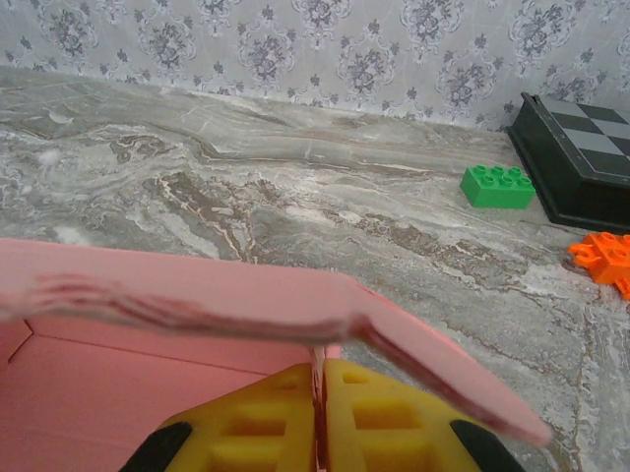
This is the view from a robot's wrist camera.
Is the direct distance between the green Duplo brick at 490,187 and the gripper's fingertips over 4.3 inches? Yep.
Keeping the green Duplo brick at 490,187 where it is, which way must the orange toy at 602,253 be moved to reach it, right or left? left
